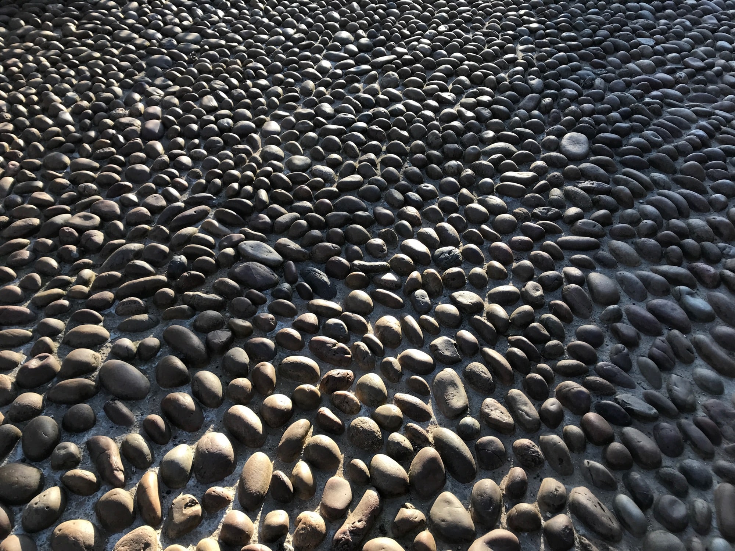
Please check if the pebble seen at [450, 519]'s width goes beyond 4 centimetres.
yes
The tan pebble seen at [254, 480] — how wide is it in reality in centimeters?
3.2 centimetres
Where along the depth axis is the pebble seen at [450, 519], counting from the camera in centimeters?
70.3 centimetres
